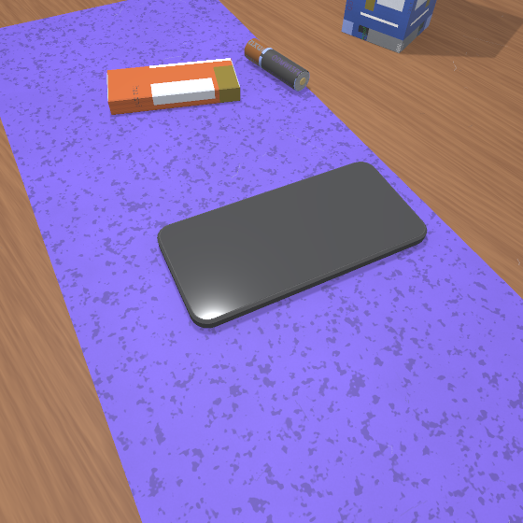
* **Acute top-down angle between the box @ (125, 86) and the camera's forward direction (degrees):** 76
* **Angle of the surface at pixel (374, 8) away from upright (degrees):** 0
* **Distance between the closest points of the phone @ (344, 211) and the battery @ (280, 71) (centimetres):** 9.9
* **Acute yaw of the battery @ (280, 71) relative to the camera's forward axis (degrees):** 43
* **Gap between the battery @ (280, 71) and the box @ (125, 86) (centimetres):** 1.9
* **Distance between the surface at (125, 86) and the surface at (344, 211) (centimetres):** 20.6
